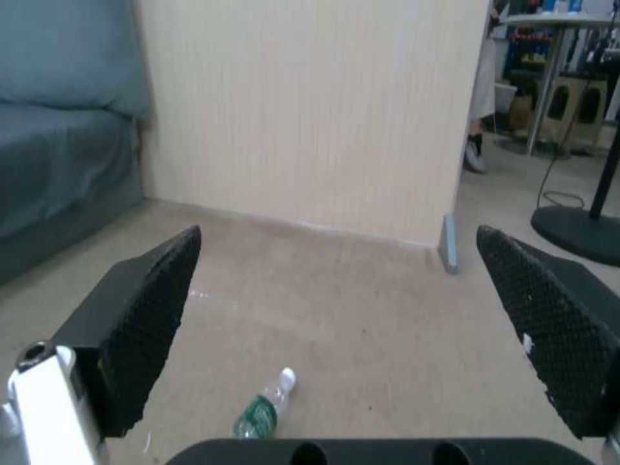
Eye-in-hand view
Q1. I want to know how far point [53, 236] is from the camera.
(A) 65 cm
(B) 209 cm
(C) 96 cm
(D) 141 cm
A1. (C)

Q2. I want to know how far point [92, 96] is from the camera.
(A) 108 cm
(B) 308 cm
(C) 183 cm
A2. (A)

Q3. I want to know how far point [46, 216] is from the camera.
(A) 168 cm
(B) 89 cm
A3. (B)

